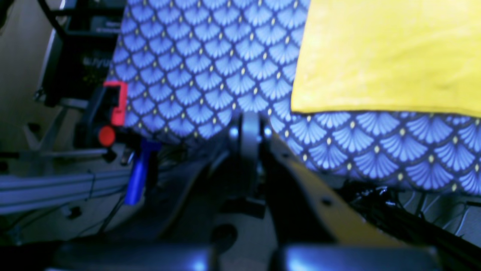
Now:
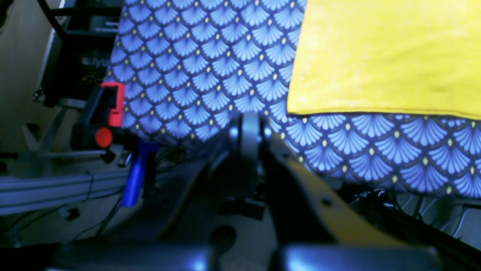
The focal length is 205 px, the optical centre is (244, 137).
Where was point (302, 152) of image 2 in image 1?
[306, 150]
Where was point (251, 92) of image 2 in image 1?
[255, 90]
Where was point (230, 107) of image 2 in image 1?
[234, 105]
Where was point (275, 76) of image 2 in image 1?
[278, 74]
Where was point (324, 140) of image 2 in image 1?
[328, 138]
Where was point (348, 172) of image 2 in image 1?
[353, 170]
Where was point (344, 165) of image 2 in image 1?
[349, 163]
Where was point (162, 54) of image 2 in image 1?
[164, 54]
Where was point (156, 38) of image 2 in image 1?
[158, 38]
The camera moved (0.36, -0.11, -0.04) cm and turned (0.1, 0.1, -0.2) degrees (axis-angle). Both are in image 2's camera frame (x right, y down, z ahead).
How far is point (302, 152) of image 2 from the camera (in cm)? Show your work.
Same point in image 1: (306, 150)
Lens distortion: small
With the camera's turn undone = (306, 150) rotated by (-0.1, -0.1, 0.2) degrees = (306, 151)
Disparity in x = 306 − 302 = 4 px, too small to triangulate
Depth by eye ≈ 19.5 cm
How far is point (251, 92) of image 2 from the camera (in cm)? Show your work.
Same point in image 1: (255, 90)
Lens distortion: small
With the camera's turn undone = (255, 90) rotated by (-0.1, -0.1, 0.2) degrees = (255, 90)
Disparity in x = 255 − 251 = 4 px, too small to triangulate
Depth by eye ≈ 21.5 cm
